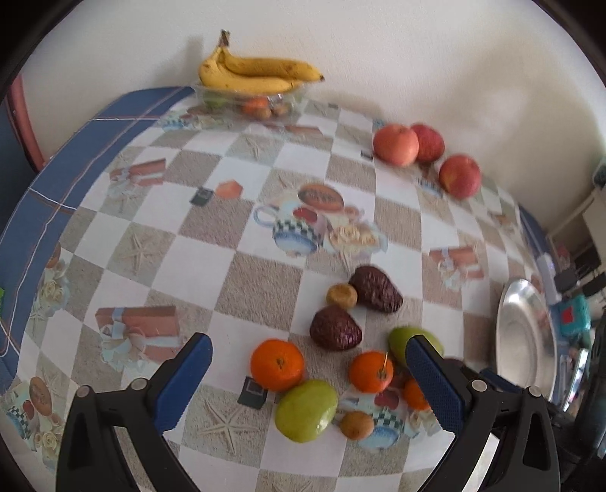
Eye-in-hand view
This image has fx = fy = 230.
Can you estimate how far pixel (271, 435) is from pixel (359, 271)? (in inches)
6.1 inches.
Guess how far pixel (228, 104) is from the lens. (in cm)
30.7 centimetres.
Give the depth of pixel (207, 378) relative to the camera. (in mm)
157 millimetres.
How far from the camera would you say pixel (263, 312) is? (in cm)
19.2 centimetres.
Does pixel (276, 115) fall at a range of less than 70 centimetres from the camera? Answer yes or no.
Yes.
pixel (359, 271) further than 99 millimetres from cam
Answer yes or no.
Yes.
